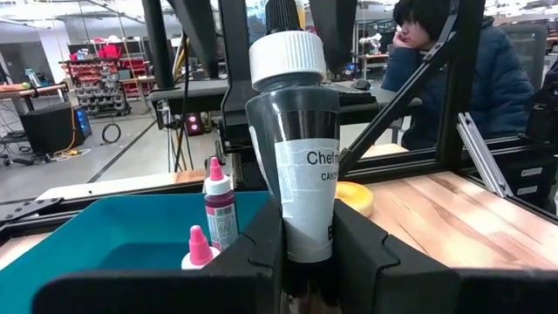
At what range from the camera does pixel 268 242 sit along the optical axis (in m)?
0.069

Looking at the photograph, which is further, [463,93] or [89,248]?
[463,93]

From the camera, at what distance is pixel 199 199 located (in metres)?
0.356

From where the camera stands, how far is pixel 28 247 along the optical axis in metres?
0.382

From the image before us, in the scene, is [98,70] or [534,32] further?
[98,70]

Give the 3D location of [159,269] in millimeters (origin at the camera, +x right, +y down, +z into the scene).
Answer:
(-142, 127, 325)

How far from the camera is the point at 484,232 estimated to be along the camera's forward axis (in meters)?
0.347

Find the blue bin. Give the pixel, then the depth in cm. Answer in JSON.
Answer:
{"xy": [131, 231], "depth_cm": 37.6}

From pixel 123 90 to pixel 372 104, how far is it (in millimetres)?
5127

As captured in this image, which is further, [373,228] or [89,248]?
[89,248]

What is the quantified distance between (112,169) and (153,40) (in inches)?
103.92

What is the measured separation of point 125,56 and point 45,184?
9.289 ft

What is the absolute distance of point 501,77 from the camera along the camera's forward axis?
99.7cm

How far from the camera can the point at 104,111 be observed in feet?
16.010

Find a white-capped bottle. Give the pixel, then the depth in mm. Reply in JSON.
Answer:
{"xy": [296, 157], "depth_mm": 86}

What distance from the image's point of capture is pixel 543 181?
548 millimetres

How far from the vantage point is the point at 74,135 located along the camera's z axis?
11.848 feet

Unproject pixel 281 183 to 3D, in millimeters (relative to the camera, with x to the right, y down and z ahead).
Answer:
(0, 8, 89)

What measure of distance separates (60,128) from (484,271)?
14.361 ft
